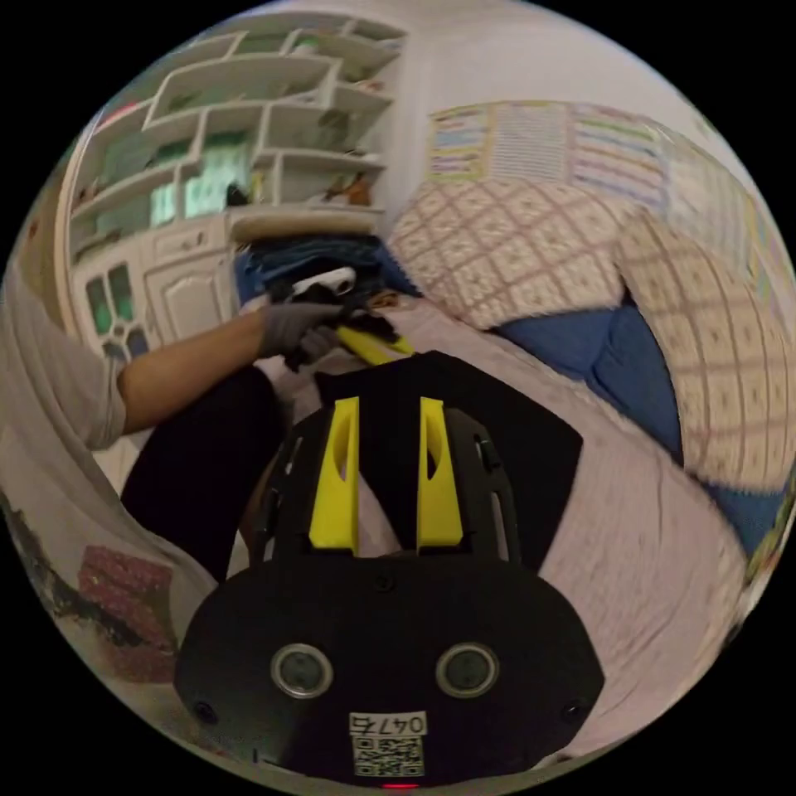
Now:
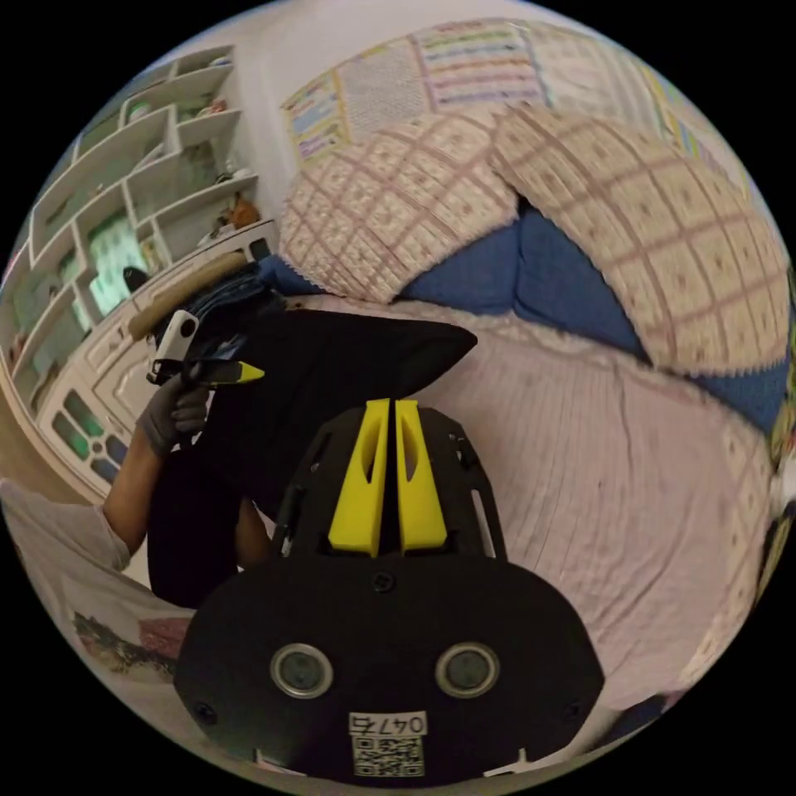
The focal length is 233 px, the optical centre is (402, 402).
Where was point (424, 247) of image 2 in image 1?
[538, 297]
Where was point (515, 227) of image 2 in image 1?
[614, 313]
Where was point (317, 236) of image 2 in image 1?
[435, 245]
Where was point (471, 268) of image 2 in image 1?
[570, 331]
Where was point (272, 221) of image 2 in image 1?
[383, 213]
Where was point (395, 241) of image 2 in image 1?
[512, 280]
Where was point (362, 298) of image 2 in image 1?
[458, 316]
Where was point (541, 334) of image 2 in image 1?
[607, 409]
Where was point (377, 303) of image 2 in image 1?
[471, 325]
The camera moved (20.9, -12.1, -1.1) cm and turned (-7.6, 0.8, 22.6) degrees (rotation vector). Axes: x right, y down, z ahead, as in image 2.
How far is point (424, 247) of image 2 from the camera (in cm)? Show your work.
In image 1: (538, 297)
Lens distortion: too large to triangulate
Depth by eye ≈ 65.9 cm
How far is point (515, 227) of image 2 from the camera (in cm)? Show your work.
In image 1: (614, 313)
Lens distortion: too large to triangulate
Depth by eye ≈ 54.7 cm
